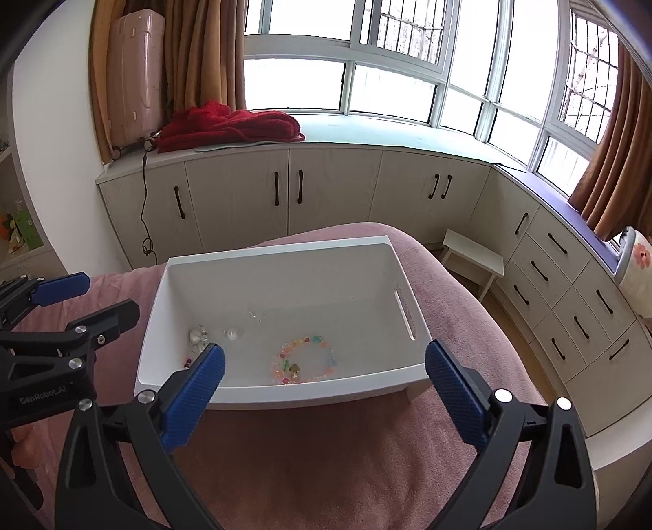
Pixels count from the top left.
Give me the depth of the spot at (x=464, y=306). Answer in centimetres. 34.3 centimetres
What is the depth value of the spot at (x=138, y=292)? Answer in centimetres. 35.1 centimetres
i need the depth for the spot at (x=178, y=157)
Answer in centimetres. 64.0 centimetres
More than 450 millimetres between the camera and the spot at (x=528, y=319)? yes
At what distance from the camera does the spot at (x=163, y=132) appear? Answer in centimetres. 68.0 centimetres
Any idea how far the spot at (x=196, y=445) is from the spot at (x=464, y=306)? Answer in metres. 0.415 metres
